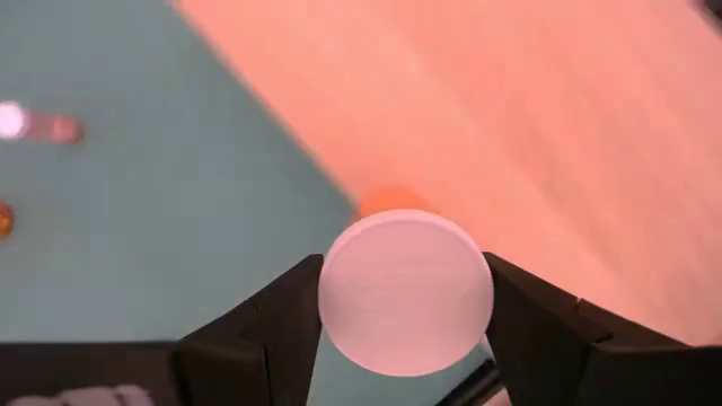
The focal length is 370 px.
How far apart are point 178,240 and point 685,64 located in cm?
39.4

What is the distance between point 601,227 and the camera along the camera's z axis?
0.187 m

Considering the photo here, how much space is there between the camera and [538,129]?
185 millimetres

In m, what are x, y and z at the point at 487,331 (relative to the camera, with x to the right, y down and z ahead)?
(0.032, 0.033, 0.094)

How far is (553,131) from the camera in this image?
18.5 cm

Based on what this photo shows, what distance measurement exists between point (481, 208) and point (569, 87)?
2.95 inches

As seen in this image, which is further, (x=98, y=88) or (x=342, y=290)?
(x=98, y=88)

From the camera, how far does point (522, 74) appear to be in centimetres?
18.4

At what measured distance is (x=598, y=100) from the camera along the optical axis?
0.183 metres

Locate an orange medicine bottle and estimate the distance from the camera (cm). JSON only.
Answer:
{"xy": [403, 290], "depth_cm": 8.9}

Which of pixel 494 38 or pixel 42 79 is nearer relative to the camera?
pixel 494 38

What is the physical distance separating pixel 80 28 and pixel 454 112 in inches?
14.61

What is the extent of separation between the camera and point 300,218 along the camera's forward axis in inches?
13.57

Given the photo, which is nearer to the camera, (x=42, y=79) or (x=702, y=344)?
(x=702, y=344)

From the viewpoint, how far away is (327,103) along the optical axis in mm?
190

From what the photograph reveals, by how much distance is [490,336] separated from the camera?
0.094 metres

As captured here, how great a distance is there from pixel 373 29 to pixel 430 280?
0.146m

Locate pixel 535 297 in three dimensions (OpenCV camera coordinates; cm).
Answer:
(3.6, 1.9, 7.5)
